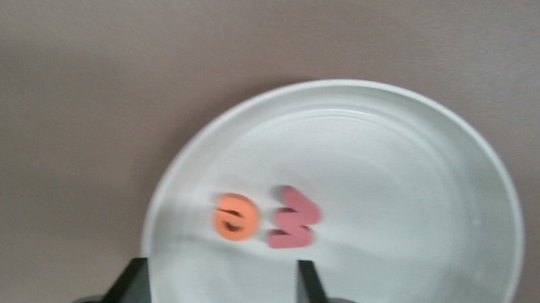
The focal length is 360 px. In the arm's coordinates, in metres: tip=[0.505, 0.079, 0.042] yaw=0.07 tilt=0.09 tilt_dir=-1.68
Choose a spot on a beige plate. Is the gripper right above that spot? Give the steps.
Beige plate: pixel (466, 201)
Going straight down, the gripper lands at: (229, 238)
Gap right in the image ≈ 0.129 m
Gap up in the image ≈ 0.023 m
Image right, in the arm's axes = (cos(yaw), sin(yaw)) = (cos(0.07), sin(0.07)) = (0.998, 0.070)
Image up, in the arm's axes = (-sin(yaw), cos(yaw)) = (-0.070, 0.998)
Move = gap right × image right + gap up × image up = 0.129 × (0.998, 0.070) + 0.023 × (-0.070, 0.998) = (0.127, 0.032) m
Goal = tip + move = (0.505, 0.079) + (0.127, 0.032) = (0.632, 0.111) m
Length of the move = √(0.127² + 0.032²) = 0.131 m
Lined up (within 0.02 m)? 0.131 ≥ 0.02, so no
